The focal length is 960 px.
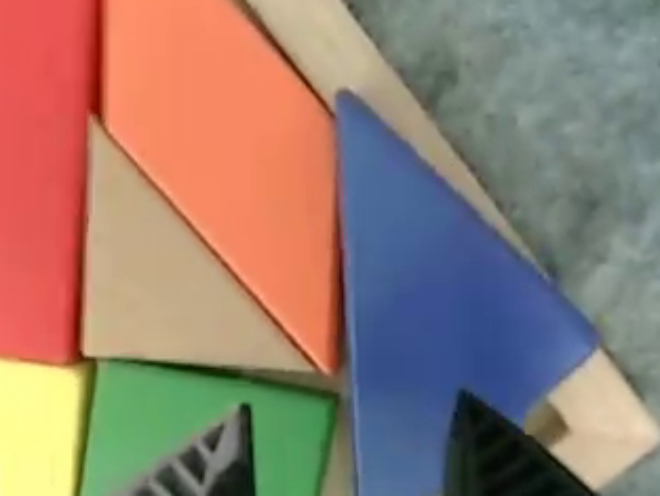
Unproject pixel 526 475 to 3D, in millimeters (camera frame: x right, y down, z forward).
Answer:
(22, 26, 108)

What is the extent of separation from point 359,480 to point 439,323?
0.080ft

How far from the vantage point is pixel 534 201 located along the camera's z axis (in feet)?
0.45

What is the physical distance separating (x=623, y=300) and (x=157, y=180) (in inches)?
2.68

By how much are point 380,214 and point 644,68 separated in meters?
0.04

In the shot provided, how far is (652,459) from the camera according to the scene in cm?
14.1

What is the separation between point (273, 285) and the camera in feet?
0.43

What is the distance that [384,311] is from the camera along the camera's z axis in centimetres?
12.5

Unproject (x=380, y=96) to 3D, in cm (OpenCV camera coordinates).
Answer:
(0.7, -2.0, 12.8)

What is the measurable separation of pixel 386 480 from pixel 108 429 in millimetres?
40

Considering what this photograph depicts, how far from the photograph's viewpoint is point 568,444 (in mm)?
131

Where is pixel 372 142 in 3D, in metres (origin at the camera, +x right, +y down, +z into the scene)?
(0.005, -0.013, 0.122)

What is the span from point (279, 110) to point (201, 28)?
0.047ft

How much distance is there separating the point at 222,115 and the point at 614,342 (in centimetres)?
6.5

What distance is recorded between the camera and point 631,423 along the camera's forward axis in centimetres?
13.0

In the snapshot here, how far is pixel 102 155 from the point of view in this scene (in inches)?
5.08

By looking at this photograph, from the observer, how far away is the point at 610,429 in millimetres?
131

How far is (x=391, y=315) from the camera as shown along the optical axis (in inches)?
4.92
